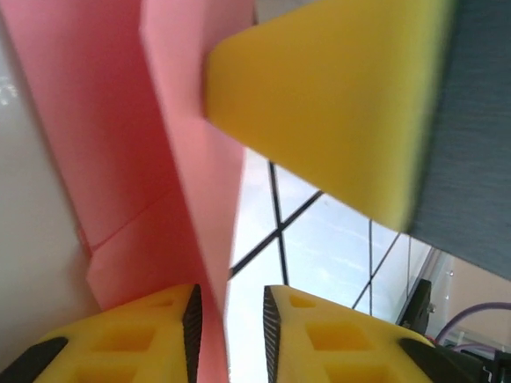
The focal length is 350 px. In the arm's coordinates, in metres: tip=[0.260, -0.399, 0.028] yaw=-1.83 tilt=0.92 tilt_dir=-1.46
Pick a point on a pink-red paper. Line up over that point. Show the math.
Pink-red paper: pixel (113, 37)
Spot straight below the gripper: (208, 289)
Gap right in the image ≈ -0.021 m
Gap up in the image ≈ 0.066 m
Image right, in the arm's axes = (cos(yaw), sin(yaw)) = (cos(-1.83), sin(-1.83)) = (-0.256, -0.967)
Image up, in the arm's axes = (-sin(yaw), cos(yaw)) = (0.967, -0.256)
Move = gap right × image right + gap up × image up = -0.021 × (-0.256, -0.967) + 0.066 × (0.967, -0.256) = (0.069, 0.003) m
Target = tip + move = (0.260, -0.399) + (0.069, 0.003) = (0.329, -0.396) m
Length of the move = √(0.069² + 0.003²) = 0.069 m
Lined up already (within 0.02 m)? 0.069 ≥ 0.02, so no
